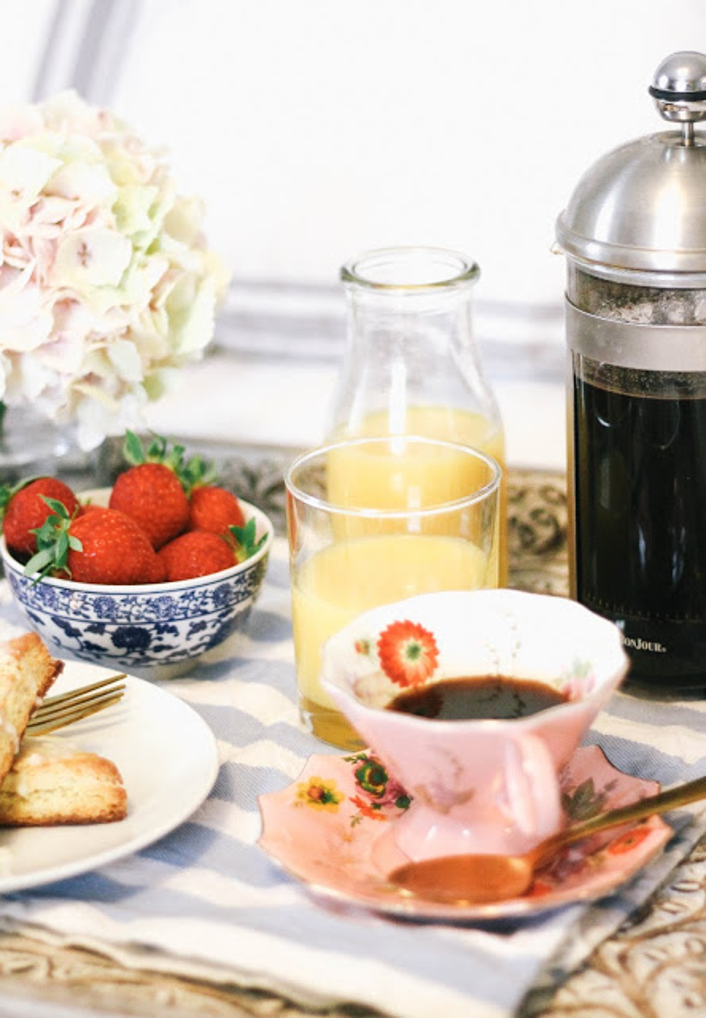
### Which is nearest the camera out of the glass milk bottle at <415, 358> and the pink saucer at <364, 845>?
pink saucer

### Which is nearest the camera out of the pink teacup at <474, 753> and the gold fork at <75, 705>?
pink teacup

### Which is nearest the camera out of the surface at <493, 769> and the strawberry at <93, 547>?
surface at <493, 769>

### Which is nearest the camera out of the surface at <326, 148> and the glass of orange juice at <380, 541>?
glass of orange juice at <380, 541>

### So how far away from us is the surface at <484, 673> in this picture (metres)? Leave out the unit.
0.724

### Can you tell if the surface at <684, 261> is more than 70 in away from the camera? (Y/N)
N.

